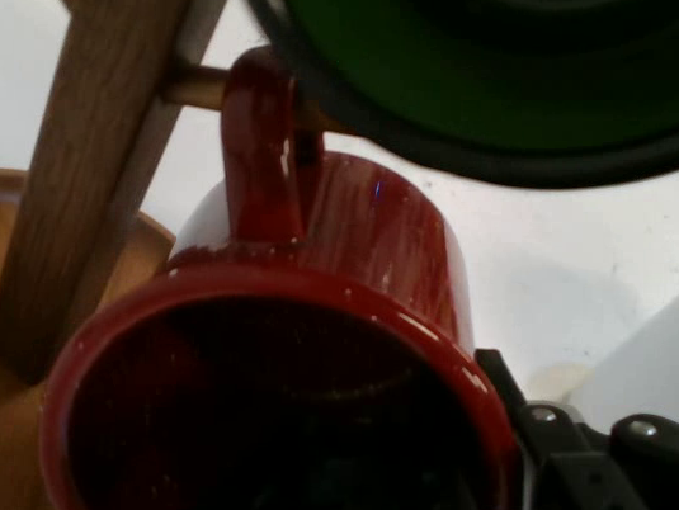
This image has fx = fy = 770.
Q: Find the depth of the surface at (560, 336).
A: Approximately 405 millimetres
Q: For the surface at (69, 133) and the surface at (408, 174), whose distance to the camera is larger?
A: The surface at (408, 174)
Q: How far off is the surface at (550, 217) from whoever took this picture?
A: Approximately 481 millimetres
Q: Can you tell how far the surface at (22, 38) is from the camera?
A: Approximately 366 millimetres
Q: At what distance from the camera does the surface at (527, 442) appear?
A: Approximately 131 millimetres
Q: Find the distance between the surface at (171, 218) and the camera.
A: Approximately 335 millimetres
